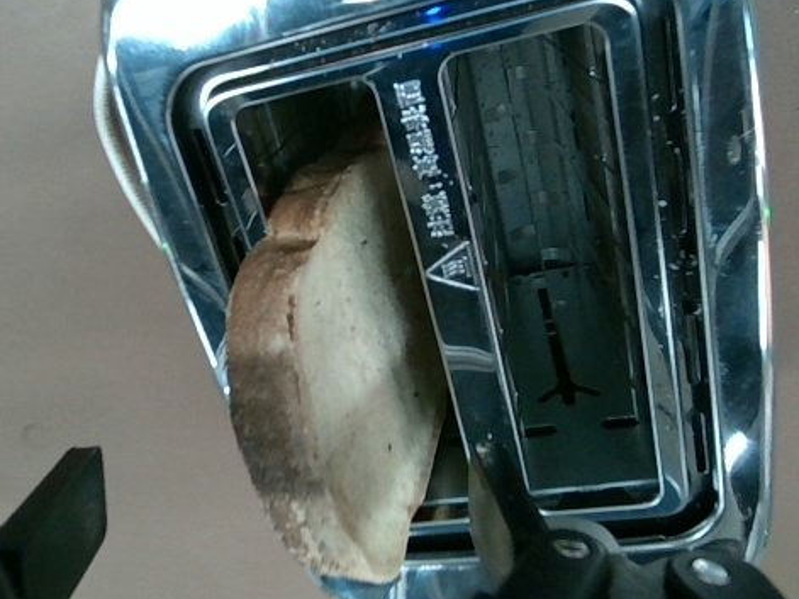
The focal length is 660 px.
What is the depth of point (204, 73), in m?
0.157
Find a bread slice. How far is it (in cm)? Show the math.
Pixel: (335, 367)
Edge pixels: (290, 185), (380, 582)
Span in pixels = √((380 − 290)² + (582 − 185)²) = 407 px
Real span ≈ 10.5 cm
Depth = focal length × real span / span in pixels = 660 × 10.5 / 407 = 17.0 cm
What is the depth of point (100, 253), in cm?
39.8
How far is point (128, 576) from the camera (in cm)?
51.3
